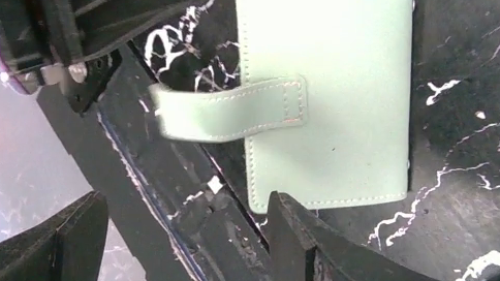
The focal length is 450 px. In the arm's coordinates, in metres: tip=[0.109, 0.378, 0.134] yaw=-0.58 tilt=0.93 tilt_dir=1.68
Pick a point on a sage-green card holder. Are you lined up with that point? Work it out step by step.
Sage-green card holder: at (315, 110)
Going straight down, the gripper lands at: (304, 157)
Gap right in the picture: about 0.005 m
Gap up in the picture: about 0.022 m
Picture right, in the arm's axes = (cos(yaw), sin(yaw)) = (cos(-0.58), sin(-0.58)) = (0.836, -0.548)
Picture up, in the arm's axes = (-sin(yaw), cos(yaw)) = (0.548, 0.836)
Move = gap right * picture right + gap up * picture up = 0.005 * (0.836, -0.548) + 0.022 * (0.548, 0.836) = (0.016, 0.016) m
Target = tip + move = (0.109, 0.378) + (0.016, 0.016) = (0.125, 0.394) m
Length of the move = sqrt(0.016^2 + 0.016^2) = 0.023 m
Lined up (within 0.02 m)? 0.023 >= 0.02, so no
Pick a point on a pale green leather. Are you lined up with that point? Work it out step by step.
Pale green leather: at (218, 117)
Going straight down, the gripper lands at: (304, 157)
Gap right in the picture: about -0.016 m
Gap up in the picture: about 0.022 m
Picture right, in the arm's axes = (cos(yaw), sin(yaw)) = (cos(-0.58), sin(-0.58)) = (0.836, -0.548)
Picture up, in the arm's axes = (-sin(yaw), cos(yaw)) = (0.548, 0.836)
Move = gap right * picture right + gap up * picture up = -0.016 * (0.836, -0.548) + 0.022 * (0.548, 0.836) = (-0.001, 0.027) m
Target = tip + move = (0.109, 0.378) + (-0.001, 0.027) = (0.108, 0.405) m
Length of the move = sqrt((-0.001)^2 + 0.027^2) = 0.027 m
Lined up (within 0.02 m)? 0.027 >= 0.02, so no
